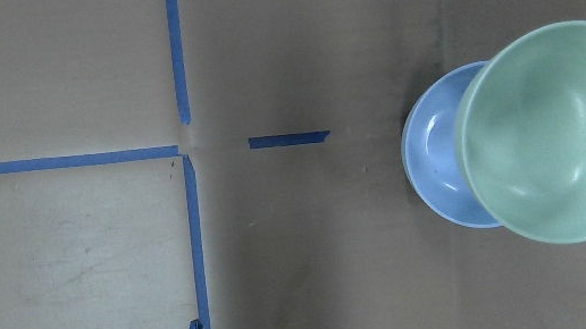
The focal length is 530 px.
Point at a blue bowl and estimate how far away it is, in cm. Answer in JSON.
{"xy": [438, 182], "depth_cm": 46.5}
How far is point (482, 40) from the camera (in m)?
0.465
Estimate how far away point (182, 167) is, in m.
0.471
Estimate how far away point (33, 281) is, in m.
0.479
